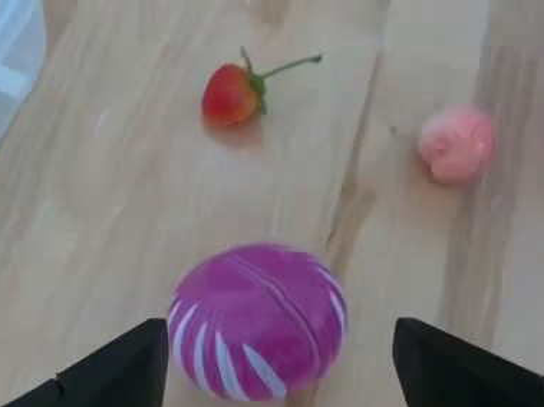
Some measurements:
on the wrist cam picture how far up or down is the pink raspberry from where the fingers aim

Up: 3.8 cm.

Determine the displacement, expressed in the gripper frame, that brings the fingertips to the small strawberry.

Left: 1.5 cm / up: 5.5 cm / forward: 10.2 cm.

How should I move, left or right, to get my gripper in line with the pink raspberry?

Right.

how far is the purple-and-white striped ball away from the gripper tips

1.8 cm.

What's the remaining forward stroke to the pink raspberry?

8.5 cm.

